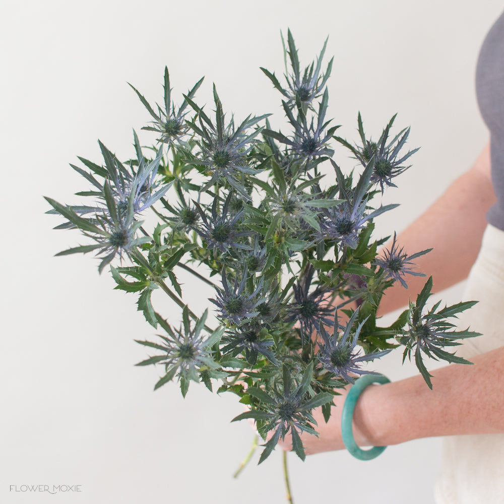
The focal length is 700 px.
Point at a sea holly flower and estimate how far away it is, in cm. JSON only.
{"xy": [123, 182], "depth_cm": 50.2}
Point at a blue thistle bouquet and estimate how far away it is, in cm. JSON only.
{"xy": [261, 251], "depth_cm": 53.4}
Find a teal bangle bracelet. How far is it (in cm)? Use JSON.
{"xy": [349, 417], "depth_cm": 68.6}
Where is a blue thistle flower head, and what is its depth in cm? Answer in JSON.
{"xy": [225, 147], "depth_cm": 51.4}
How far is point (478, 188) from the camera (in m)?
0.89
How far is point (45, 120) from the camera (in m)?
0.84
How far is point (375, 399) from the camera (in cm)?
68.5
